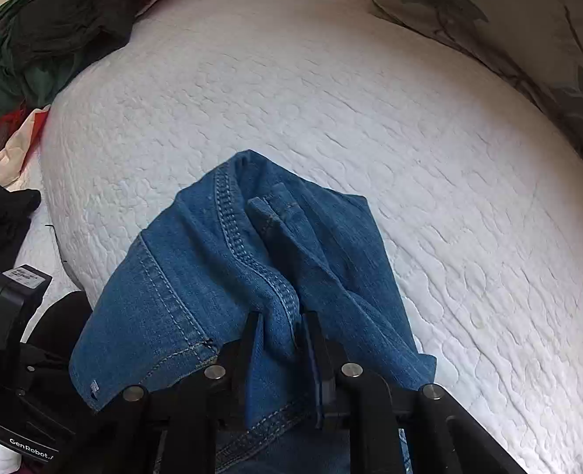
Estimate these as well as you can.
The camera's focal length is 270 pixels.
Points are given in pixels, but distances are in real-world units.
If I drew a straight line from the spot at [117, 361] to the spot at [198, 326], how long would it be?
approx. 2.3 inches

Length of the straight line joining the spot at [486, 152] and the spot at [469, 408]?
approx. 7.8 inches

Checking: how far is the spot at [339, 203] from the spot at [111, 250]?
approx. 8.1 inches

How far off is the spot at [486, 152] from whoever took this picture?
approx. 6.9 inches

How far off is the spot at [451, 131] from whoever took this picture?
approx. 7.3 inches

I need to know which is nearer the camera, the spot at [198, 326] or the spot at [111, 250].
the spot at [198, 326]

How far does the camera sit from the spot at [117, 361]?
approx. 4.7 inches

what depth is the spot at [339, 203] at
approx. 6.0 inches

